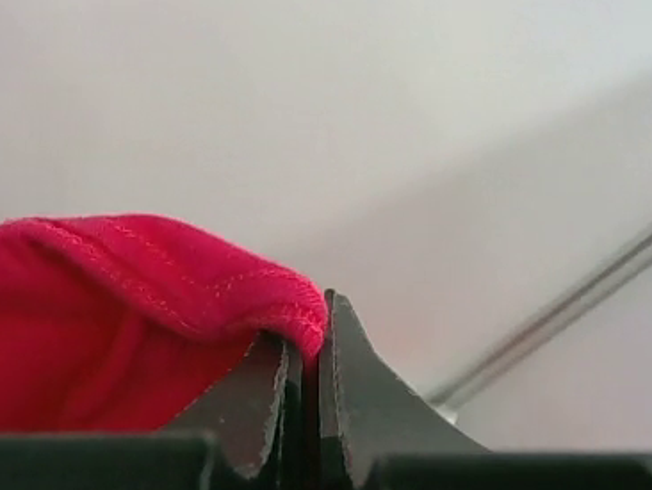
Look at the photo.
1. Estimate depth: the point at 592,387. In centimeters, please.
About 83.5 cm.
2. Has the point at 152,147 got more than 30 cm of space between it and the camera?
Yes.
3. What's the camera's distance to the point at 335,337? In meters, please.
About 0.117 m.
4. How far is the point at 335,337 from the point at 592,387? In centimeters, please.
About 79.9 cm.
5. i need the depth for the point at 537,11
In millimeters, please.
About 468 mm.
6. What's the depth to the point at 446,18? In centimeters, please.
About 44.3 cm.
